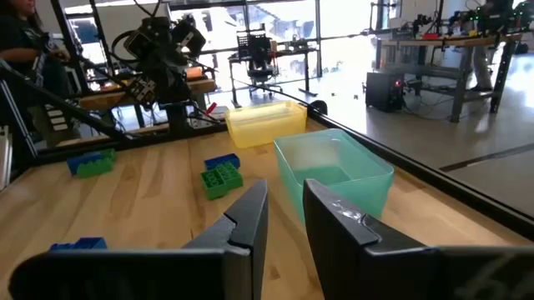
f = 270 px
The gripper needs to line up with the blue block at (212, 162); what side-to-side move does that take?
A: right by 115 mm
B: left by 115 mm
B
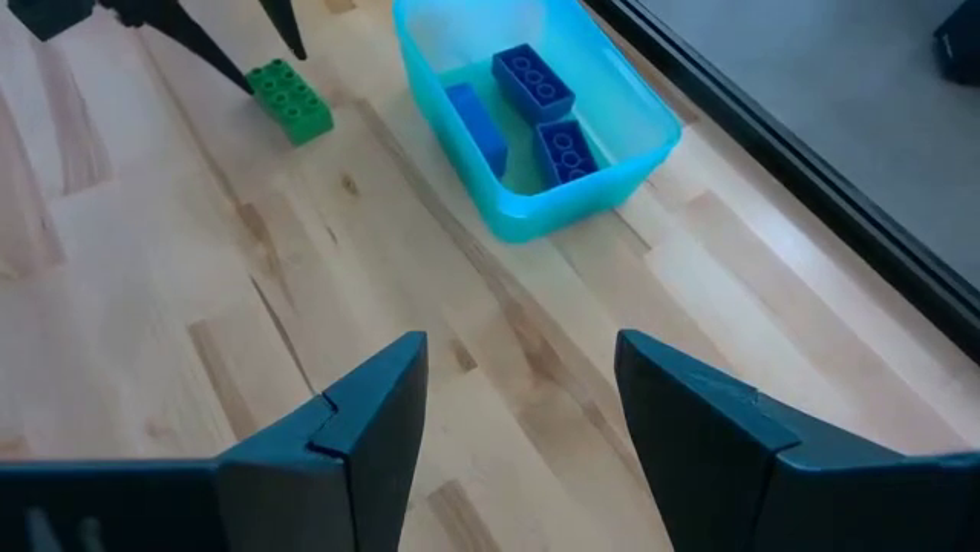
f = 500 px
The gripper needs to line up with the translucent teal bin at (454, 31); what side-to-side move does that take?
A: right by 36 mm
B: left by 36 mm
B
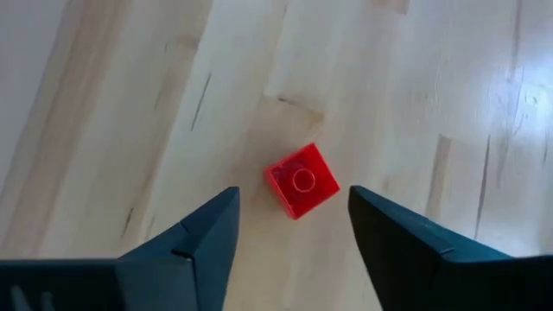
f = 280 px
The gripper needs to line up with the small red block at (302, 180); what side-to-side move does that take? Use mm.
right by 5 mm
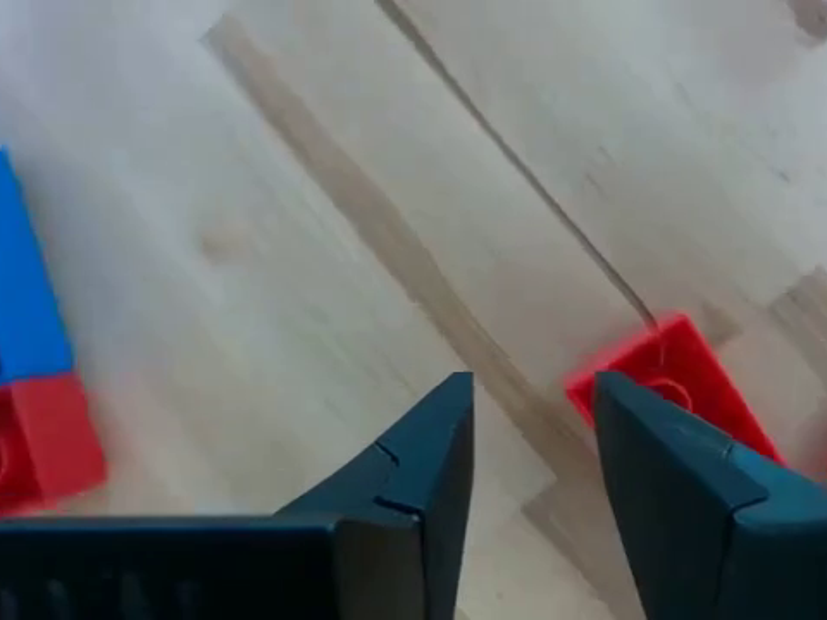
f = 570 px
The gripper needs to line up with the blue block at (6, 329); what side-to-side move does that take?
A: left by 131 mm
B: right by 131 mm
A
